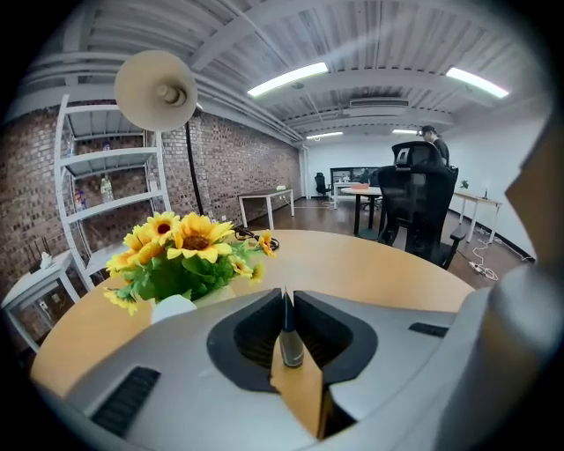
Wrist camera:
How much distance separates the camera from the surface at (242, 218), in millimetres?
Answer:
2822 mm or so.
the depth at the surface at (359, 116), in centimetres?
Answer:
Maybe 292.5 cm.
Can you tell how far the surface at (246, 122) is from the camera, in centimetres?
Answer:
I'd estimate 265.8 cm.
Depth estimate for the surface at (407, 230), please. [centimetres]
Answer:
65.2 cm from the camera.
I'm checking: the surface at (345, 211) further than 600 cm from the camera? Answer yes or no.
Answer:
No
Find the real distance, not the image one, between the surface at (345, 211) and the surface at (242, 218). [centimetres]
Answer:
About 273.2 cm apart.
